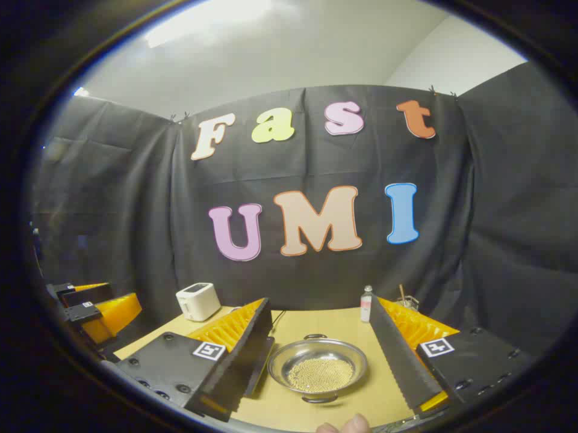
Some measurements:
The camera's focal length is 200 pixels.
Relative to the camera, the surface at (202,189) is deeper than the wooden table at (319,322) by 0.129 m.
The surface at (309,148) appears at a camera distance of 0.897 m.
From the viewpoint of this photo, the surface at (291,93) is 0.945 m away.
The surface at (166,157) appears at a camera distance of 0.951 m.
